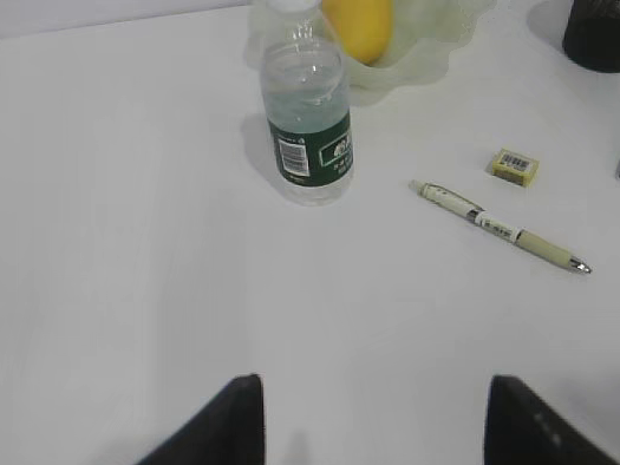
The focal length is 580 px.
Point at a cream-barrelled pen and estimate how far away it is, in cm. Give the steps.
Pixel: (435, 194)
Edge pixels: (411, 181), (590, 273)
Apparent size = √((590 − 411)² + (273 − 181)²) = 201 px
Real size ≈ 15.1 cm
Depth = focal length × real size ÷ apparent size = 580 × 15.1 ÷ 201 = 43.6 cm
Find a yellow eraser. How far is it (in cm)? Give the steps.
Pixel: (510, 165)
Edge pixels: (494, 159), (534, 175)
Apparent size = √((534 − 494)² + (175 − 159)²) = 43 px
Real size ≈ 3.3 cm
Depth = focal length × real size ÷ apparent size = 580 × 3.3 ÷ 43 = 44.5 cm
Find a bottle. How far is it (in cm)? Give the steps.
Pixel: (304, 76)
Edge pixels: (265, 104), (349, 99)
Apparent size = √((349 − 265)² + (104 − 99)²) = 84 px
Real size ≈ 5.6 cm
Depth = focal length × real size ÷ apparent size = 580 × 5.6 ÷ 84 = 38.7 cm
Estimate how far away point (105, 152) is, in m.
0.499
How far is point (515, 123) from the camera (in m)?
0.500
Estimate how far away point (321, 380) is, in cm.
36.9
